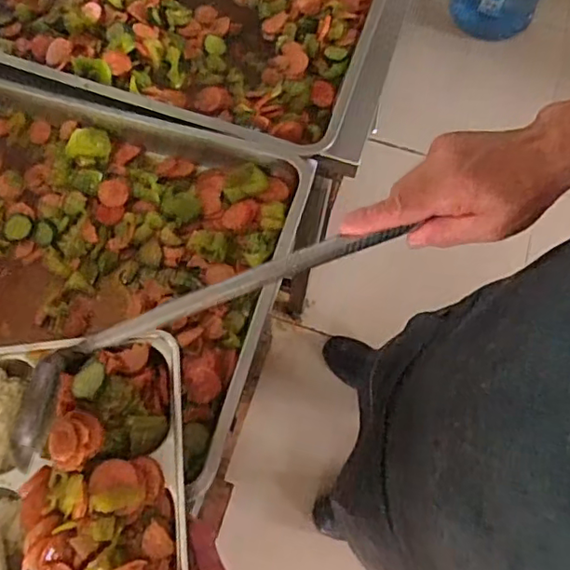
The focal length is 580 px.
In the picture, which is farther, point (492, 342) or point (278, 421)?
point (278, 421)

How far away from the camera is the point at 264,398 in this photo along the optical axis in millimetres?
1419

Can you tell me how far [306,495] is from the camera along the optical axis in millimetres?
1352

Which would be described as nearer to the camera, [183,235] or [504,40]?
[183,235]

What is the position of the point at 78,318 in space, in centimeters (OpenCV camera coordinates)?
(-23.5, 3.7, 64.4)

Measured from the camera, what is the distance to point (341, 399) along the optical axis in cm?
145.0

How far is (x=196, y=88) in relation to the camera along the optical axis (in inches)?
29.22

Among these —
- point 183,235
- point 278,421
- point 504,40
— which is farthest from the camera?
point 504,40

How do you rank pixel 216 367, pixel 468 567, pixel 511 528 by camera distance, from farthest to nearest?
pixel 216 367
pixel 468 567
pixel 511 528

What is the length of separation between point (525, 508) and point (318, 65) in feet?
1.955

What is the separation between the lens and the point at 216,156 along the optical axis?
27.11 inches

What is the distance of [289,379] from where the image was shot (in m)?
1.443

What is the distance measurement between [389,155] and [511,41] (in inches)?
28.04

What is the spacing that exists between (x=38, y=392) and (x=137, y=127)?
1.277 feet

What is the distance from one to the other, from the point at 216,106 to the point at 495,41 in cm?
158.1

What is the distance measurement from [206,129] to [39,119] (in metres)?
0.230

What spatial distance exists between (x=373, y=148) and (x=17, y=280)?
1220 mm

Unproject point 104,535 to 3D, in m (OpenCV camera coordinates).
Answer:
(-0.135, 0.184, 0.433)

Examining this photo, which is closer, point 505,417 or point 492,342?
point 505,417

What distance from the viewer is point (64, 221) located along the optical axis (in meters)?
0.666

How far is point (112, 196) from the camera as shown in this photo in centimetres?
67.2

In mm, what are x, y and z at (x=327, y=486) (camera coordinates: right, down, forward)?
(92, 456, 1358)

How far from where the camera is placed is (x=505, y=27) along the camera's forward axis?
191.5cm
